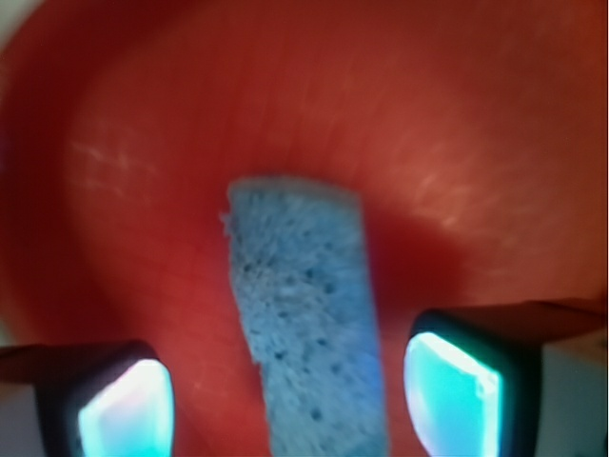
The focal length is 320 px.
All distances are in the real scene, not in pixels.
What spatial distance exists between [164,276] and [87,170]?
3.4cm

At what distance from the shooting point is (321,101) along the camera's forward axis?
7.2 cm

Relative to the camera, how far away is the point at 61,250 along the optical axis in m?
0.079

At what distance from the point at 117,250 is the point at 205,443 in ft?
0.210

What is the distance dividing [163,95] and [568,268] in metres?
0.112

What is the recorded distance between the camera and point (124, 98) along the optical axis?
7.5 centimetres

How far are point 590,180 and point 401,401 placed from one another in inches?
3.01

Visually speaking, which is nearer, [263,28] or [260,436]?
[263,28]

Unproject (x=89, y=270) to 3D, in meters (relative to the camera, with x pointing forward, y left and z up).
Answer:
(0.083, 0.054, -0.010)

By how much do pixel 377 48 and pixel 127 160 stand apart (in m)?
0.066

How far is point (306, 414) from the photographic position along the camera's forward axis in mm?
64

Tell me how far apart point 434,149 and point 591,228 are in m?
0.047

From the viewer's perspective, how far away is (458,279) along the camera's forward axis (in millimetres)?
78

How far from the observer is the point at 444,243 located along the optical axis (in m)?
0.076

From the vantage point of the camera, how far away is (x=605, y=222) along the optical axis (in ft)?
0.238

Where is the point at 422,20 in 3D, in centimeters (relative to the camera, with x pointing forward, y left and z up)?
(6.7, -3.0, 4.8)

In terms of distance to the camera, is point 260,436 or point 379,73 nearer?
point 379,73

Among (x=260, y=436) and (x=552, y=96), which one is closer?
(x=552, y=96)

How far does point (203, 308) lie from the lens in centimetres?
8.4

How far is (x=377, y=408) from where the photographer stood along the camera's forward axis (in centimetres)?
6.4

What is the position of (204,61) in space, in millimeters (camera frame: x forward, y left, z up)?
(72, 20, 40)
